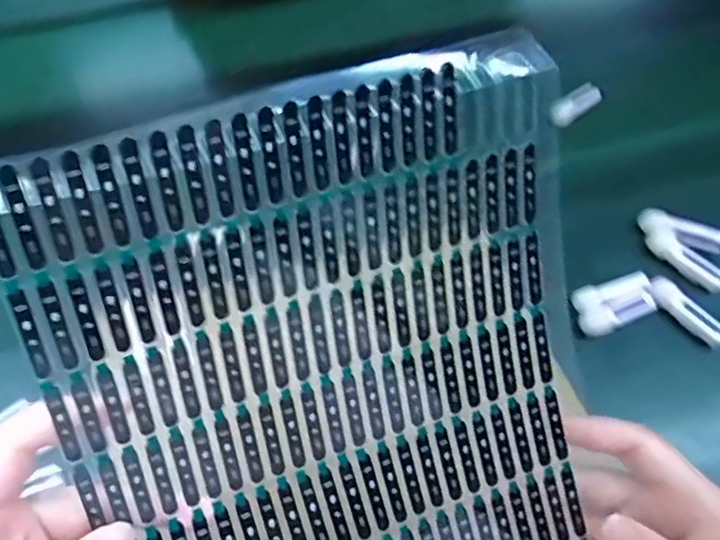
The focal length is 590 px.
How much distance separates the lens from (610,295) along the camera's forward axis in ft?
1.78

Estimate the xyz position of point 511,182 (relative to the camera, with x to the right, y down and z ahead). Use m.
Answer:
(0.057, -0.035, 0.253)

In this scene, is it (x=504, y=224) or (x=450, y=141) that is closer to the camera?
(x=450, y=141)

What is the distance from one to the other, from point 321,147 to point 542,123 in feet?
0.32

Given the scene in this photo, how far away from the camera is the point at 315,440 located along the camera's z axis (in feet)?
0.79

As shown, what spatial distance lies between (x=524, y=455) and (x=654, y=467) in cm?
6.4

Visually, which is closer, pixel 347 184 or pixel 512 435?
pixel 347 184

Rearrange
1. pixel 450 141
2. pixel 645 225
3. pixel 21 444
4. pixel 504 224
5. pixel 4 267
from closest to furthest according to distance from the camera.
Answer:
pixel 4 267 → pixel 21 444 → pixel 450 141 → pixel 504 224 → pixel 645 225

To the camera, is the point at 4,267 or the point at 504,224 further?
the point at 504,224

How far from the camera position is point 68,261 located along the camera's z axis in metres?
0.17

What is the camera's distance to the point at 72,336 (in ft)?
0.59

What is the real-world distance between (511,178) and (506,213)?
0.01 m

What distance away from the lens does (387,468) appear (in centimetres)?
25.3

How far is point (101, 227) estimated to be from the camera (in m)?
0.17

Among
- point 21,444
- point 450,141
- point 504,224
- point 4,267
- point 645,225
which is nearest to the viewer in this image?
point 4,267

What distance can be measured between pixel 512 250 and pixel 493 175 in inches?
1.37

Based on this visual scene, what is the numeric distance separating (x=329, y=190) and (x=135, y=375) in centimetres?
9.5

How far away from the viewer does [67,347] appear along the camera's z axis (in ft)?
0.59

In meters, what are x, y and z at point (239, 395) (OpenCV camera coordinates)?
(-0.047, 0.048, 0.220)

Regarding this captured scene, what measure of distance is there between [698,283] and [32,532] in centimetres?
55.7

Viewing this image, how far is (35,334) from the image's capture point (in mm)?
172

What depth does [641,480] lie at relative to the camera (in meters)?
0.30

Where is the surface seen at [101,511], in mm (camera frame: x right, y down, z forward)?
(-97, 90, 204)
